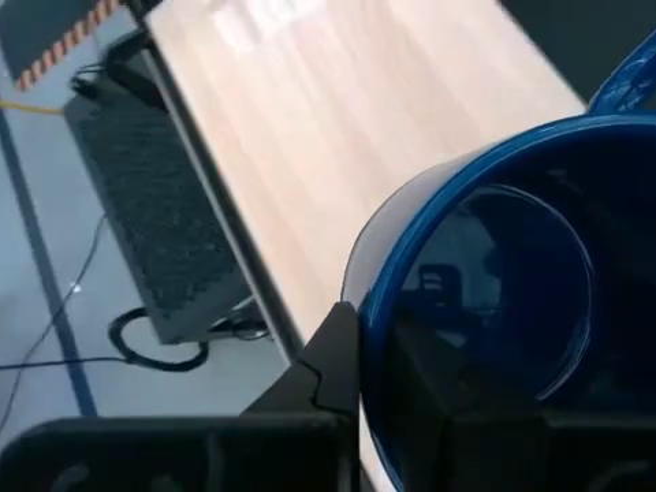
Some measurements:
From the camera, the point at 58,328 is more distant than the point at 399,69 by 1348 mm.
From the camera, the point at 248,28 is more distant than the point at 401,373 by 240 mm.
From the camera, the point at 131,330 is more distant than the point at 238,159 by 997 mm.
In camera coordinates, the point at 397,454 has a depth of 85 mm.
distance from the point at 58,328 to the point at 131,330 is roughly 532 mm
